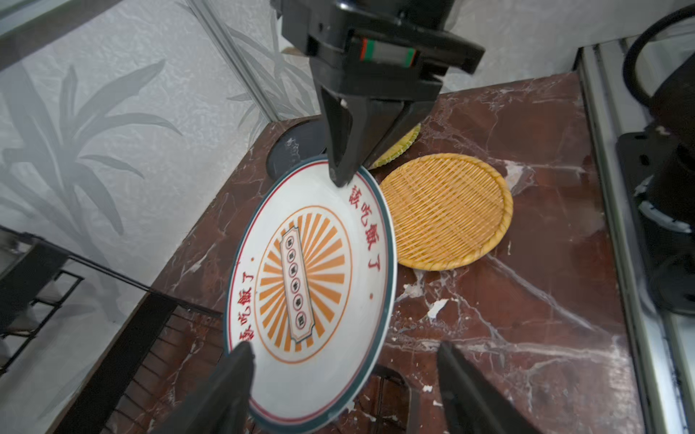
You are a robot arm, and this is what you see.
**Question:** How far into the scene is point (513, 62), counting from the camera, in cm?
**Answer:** 46.2

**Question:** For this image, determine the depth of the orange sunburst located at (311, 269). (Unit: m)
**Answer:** 0.185

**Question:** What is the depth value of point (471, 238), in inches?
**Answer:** 11.4

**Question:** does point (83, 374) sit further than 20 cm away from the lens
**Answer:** Yes.

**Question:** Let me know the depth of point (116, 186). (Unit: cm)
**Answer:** 48.4

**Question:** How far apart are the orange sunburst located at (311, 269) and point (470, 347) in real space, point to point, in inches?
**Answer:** 7.2

